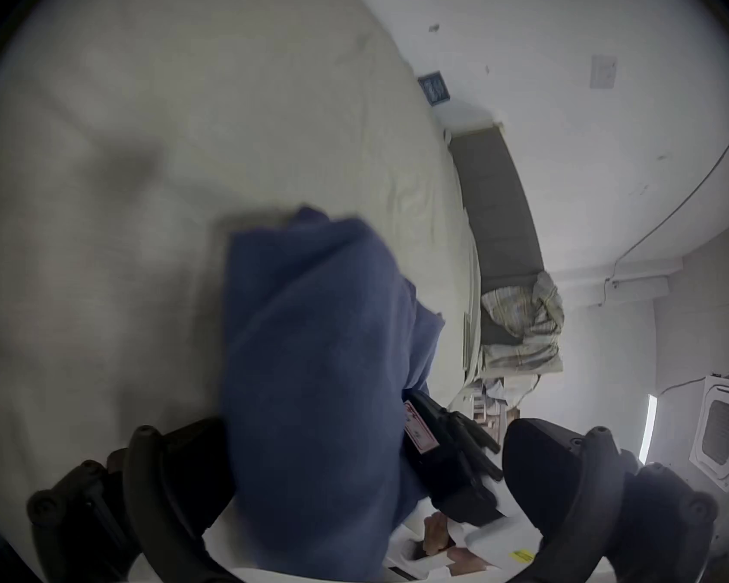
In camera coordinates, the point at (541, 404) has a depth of 127.3 in.
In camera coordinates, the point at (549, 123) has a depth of 34.8 in.
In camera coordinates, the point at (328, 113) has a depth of 6.4 in.
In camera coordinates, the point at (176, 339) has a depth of 2.7 in.
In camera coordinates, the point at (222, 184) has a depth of 3.5 in.
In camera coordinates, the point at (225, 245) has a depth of 3.6 in.
